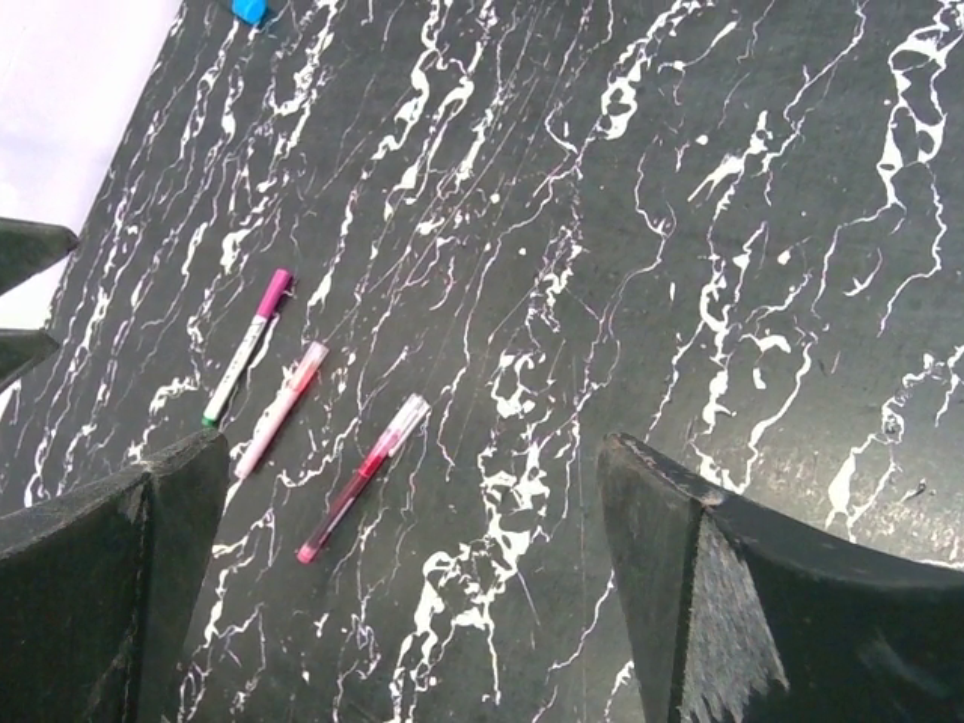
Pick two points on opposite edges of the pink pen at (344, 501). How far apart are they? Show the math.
Physical size ≈ 14.2 cm
Opposite edges: (300, 561), (422, 398)
Size in pixels = √((422 − 300)² + (561 − 398)²) = 204 px
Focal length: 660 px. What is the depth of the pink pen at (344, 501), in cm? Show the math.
Depth = focal length × physical size ÷ size in pixels = 660 × 14.2 ÷ 204 = 45.9 cm
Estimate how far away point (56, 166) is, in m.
0.720
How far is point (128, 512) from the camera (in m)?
0.101
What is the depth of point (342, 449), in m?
0.464
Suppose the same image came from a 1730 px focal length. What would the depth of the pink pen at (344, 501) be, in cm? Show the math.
Depth = focal length × physical size ÷ size in pixels = 1730 × 14.2 ÷ 204 = 120.4 cm
